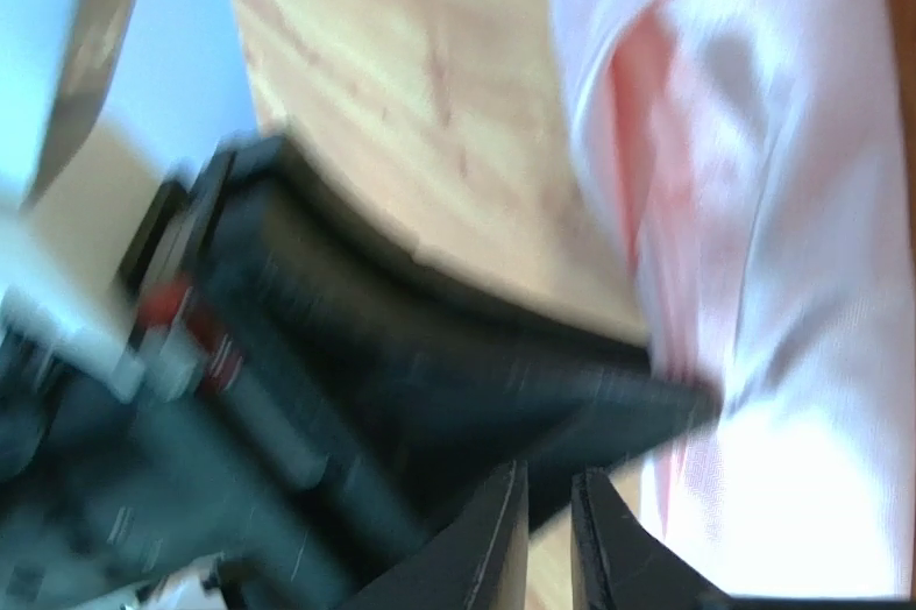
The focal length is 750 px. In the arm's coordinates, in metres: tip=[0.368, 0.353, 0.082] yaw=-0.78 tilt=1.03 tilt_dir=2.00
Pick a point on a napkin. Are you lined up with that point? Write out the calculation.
Napkin: pixel (794, 285)
Where the gripper would land if lowered vertically: (766, 379)
Error right in the image ≈ 0.003 m
Error up in the image ≈ 0.025 m
Image right, in the arm's axes = (cos(yaw), sin(yaw)) = (cos(-0.78), sin(-0.78)) = (0.711, -0.703)
Image up, in the arm's axes = (-sin(yaw), cos(yaw)) = (0.703, 0.711)
Move = error right · image right + error up · image up = 0.003 · (0.711, -0.703) + 0.025 · (0.703, 0.711) = (0.020, 0.016) m
Target = tip + move = (0.368, 0.353) + (0.020, 0.016) = (0.388, 0.369) m
Distance to move = √(0.020² + 0.016²) = 0.026 m
Lined up (within 0.02 m)? 0.026 ≥ 0.02, so no
